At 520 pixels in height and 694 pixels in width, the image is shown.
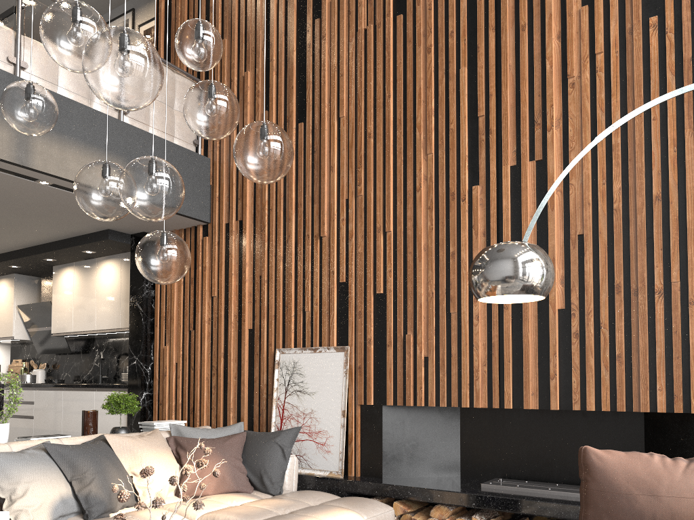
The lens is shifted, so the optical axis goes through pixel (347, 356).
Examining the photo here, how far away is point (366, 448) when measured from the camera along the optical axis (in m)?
4.50

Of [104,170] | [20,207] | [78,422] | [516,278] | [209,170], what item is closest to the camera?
[516,278]

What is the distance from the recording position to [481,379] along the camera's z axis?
157 inches

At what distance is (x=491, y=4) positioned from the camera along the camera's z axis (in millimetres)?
4033

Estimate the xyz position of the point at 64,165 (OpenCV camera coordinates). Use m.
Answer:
(-2.05, -1.38, 4.29)

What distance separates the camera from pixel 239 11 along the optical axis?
5.40 metres

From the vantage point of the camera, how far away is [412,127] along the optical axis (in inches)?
172

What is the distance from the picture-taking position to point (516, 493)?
3813 millimetres

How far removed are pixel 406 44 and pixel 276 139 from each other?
274 centimetres

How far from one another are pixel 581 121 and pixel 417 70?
1.30 m

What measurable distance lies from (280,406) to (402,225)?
5.71ft

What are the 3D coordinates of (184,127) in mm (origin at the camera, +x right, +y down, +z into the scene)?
(-1468, -2064, 5344)

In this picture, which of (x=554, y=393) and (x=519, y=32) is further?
(x=519, y=32)

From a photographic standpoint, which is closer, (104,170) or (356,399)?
(104,170)

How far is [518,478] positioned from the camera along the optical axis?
4.28 metres

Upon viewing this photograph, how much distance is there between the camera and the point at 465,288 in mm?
4061

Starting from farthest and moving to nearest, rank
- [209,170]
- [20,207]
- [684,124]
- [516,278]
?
[209,170], [20,207], [684,124], [516,278]

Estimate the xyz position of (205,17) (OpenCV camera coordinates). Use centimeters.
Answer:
(-135, -323, 565)

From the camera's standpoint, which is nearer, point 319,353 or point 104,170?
point 104,170

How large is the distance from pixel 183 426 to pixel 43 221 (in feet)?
8.30

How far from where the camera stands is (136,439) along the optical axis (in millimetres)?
3967

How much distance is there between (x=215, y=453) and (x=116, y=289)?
296cm

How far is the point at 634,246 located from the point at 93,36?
9.93ft
